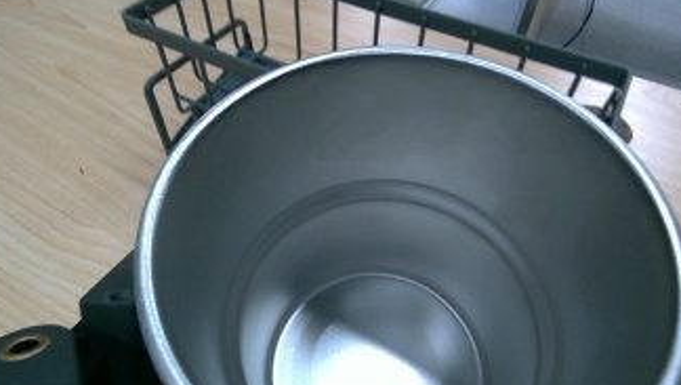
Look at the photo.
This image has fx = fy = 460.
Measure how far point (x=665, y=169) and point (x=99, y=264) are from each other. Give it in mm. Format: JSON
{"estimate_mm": 367}
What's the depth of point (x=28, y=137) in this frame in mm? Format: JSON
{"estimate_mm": 322}
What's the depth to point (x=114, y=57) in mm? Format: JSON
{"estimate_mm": 386}
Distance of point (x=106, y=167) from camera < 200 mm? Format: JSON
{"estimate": false}
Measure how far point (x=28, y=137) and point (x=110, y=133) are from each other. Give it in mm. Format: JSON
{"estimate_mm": 56}
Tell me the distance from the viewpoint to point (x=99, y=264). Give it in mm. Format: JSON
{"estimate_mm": 255}
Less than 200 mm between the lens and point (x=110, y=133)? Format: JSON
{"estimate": false}
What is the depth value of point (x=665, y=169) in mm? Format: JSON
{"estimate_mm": 310}
